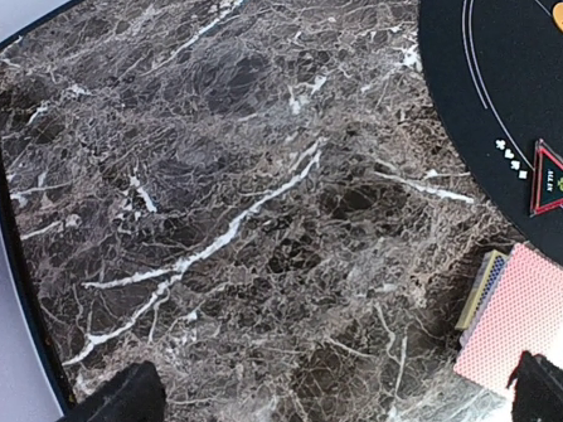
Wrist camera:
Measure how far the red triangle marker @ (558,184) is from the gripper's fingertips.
about 319 millimeters

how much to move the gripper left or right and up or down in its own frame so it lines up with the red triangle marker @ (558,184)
right by 197 millimeters; down by 71 millimeters

